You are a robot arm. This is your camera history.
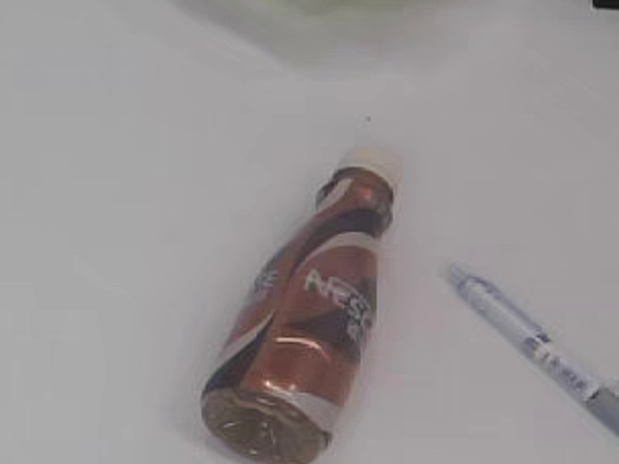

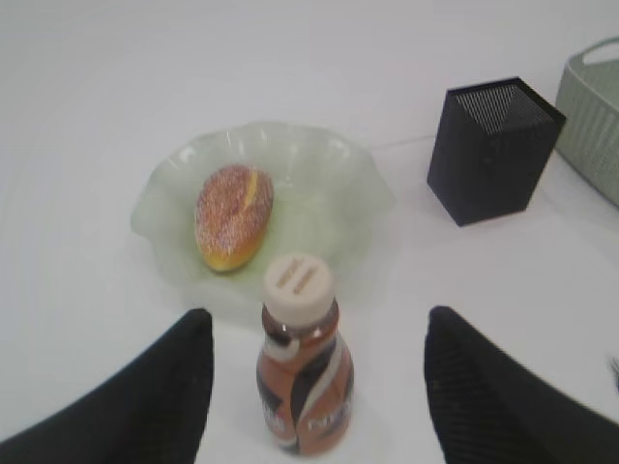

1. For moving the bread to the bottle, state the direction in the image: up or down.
Down.
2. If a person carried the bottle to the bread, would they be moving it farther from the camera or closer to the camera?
Farther.
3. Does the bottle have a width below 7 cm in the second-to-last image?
Yes.
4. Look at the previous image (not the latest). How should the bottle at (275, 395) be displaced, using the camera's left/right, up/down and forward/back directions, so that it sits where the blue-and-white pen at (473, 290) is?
9.9 cm right, then 5.1 cm up, then 10.2 cm forward.
